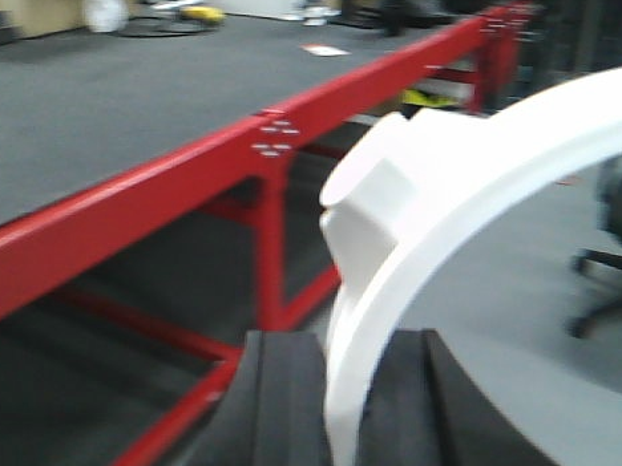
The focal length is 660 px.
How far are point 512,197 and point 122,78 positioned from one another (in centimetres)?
121.5

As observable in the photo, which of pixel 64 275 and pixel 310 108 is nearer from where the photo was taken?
pixel 64 275

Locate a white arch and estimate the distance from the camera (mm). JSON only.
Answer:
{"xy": [554, 137], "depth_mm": 89}

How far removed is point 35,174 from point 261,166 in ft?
1.30

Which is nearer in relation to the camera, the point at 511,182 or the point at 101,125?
the point at 511,182

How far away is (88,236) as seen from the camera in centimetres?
89.3

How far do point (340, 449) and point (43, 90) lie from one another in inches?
46.37

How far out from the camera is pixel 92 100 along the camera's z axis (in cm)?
111.2

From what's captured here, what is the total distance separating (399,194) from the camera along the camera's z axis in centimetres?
10.1

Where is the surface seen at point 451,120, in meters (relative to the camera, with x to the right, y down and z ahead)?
(0.025, -0.020, 0.114)

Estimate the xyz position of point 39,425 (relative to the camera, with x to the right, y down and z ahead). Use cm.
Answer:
(-66.2, 47.0, 167.7)

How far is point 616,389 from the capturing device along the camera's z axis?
72.63 inches

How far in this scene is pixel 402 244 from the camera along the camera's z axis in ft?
0.32

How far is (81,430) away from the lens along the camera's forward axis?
1656mm

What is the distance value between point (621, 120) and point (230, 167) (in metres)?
1.01

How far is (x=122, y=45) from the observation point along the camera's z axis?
143.4 centimetres

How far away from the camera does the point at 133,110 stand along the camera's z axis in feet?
3.52

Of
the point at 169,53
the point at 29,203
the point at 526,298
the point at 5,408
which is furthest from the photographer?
the point at 526,298
